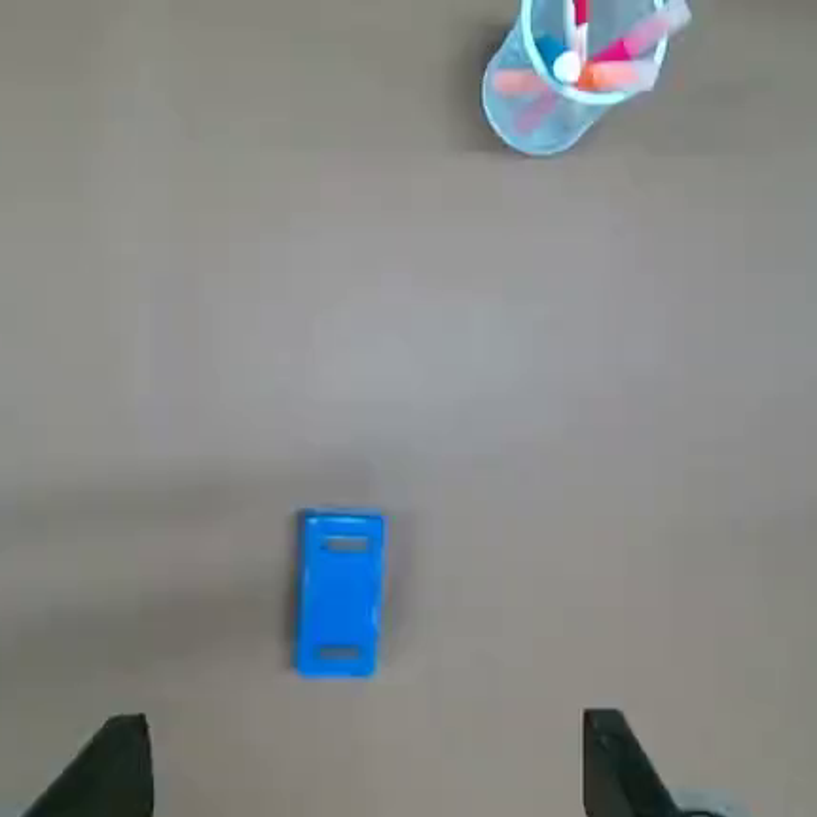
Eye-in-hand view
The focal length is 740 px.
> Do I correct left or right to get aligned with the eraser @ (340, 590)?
Pretty sure it's left.
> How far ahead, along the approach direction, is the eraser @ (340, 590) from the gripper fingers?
The eraser @ (340, 590): 12.3 in.
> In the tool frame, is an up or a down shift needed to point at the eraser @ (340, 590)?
Move down.
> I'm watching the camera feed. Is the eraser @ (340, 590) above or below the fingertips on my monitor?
In the picture, the eraser @ (340, 590) is above the fingertips.
